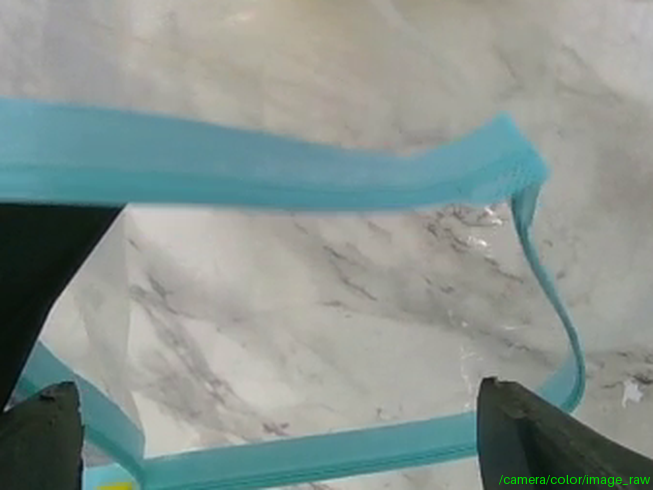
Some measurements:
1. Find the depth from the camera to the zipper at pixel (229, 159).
approx. 0.107 meters
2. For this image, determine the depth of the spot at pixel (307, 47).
approx. 0.301 meters
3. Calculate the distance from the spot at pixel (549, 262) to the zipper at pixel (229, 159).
approx. 0.178 meters
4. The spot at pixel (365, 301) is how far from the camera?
approx. 0.301 meters
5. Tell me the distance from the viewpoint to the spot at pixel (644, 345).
approx. 0.246 meters
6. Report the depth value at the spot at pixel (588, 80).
approx. 0.246 meters
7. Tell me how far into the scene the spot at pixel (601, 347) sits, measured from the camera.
approx. 0.253 meters
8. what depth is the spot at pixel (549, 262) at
approx. 0.260 meters
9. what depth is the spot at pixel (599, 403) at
approx. 0.256 meters
